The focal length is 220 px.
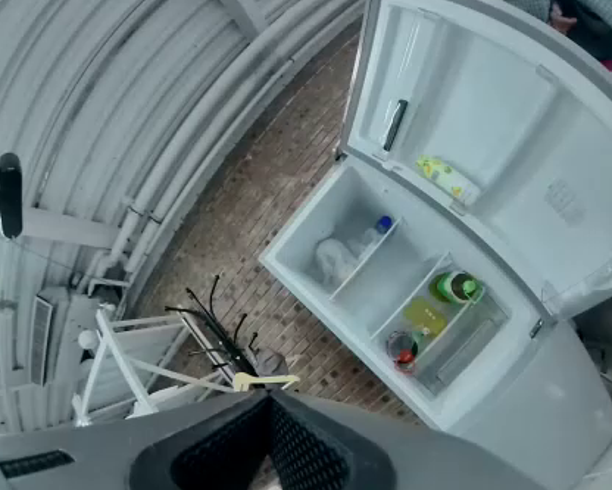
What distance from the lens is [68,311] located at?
110.0 cm

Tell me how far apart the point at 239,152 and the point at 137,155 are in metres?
0.776

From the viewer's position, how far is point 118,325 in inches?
36.66

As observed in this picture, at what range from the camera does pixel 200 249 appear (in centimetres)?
153.3

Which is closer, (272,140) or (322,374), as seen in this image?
(322,374)

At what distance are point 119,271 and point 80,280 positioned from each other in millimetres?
373

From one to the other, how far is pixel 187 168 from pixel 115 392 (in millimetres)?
1700

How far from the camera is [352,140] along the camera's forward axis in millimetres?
657

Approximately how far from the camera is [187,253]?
1565 mm

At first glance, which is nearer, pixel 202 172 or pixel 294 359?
pixel 294 359

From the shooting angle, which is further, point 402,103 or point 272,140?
point 272,140

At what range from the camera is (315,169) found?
4.638 feet

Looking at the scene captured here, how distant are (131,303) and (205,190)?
1.250 meters

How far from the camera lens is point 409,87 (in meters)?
0.449

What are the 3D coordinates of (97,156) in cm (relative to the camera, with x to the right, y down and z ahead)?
(-139.2, -66.9, 112.4)

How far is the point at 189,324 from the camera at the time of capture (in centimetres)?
132.6

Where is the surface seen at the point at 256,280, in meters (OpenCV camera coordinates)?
(-0.307, 0.220, 1.365)
